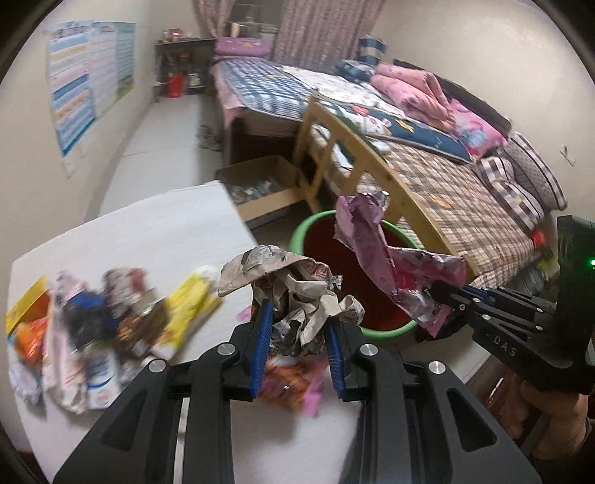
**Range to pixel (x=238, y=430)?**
~19.3 cm.

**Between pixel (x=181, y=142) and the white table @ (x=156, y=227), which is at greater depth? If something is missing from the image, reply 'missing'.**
Pixel (x=181, y=142).

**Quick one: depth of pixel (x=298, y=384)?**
~19.3 cm.

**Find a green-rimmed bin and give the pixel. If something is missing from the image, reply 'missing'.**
(x=324, y=238)

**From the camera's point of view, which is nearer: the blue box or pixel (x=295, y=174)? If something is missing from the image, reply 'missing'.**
missing

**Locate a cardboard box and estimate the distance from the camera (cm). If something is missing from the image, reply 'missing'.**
(x=260, y=178), 92.4 cm

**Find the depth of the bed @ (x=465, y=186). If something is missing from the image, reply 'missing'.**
~95.7 cm.

